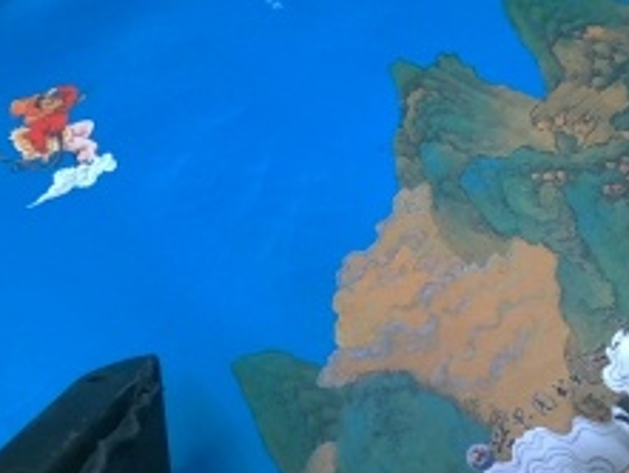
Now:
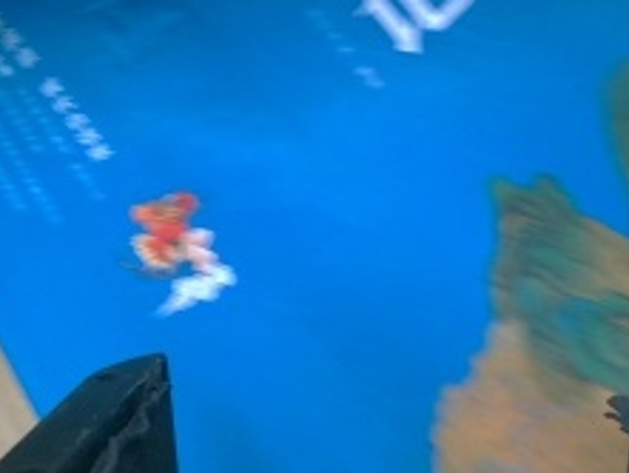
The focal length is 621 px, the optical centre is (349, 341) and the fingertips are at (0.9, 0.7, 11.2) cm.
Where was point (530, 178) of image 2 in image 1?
[429, 55]
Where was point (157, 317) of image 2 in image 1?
[33, 208]
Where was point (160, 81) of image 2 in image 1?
out of view
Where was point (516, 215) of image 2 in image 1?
[416, 89]
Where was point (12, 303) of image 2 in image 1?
out of view
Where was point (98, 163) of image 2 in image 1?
out of view
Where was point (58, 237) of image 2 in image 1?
out of view
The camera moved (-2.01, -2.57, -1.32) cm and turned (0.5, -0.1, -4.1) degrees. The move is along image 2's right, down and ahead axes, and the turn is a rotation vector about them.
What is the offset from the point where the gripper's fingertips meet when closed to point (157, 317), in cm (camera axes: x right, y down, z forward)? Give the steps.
In image 1: (33, 208)
Lens distortion: small
With the camera's turn undone = (33, 208) rotated by (-0.5, 0.1, 4.1) degrees = (45, 192)
Shift in y = 192 - 317 = -125 px
Pixels from centre = 192 - 341 = -149 px
Depth = (focal length * move down - pixels from centre * move ahead) / shift = (621 * (-2.57) - (-149) * (-1.32)) / (-125) = (-1595.97 - 196.68) / (-125) = -1792.65 / (-125) = 14.3 cm
Right of the camera = (x - centre x) * depth / focal length = (157 - 349) * 14.3 / 621 = -4.4 cm
Down from the camera = (y - centre y) * depth / focal length = (317 - 341) * 14.3 / 621 = -0.6 cm
From the fingertips = (right, down, depth) - fingertips = (-4.4, -0.6, 14.3) - (0.9, 0.7, 11.2) = (-5.3, -1.3, 3.1) cm
Between the fingers? no
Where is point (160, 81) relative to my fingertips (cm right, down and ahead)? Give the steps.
In image 1: out of view, so can't triangulate
Depth ≈ 18.7 cm
Right of the camera = (x - centre x) * depth / focal length = (160 - 349) * 18.7 / 621 = -5.7 cm
Down from the camera = (y - centre y) * depth / focal length = (81 - 341) * 18.7 / 621 = -7.8 cm
From the fingertips = (right, down, depth) - fingertips = (-5.7, -7.8, 18.7) - (0.9, 0.7, 11.2) = (-6.6, -8.5, 7.5) cm
Between the fingers? no
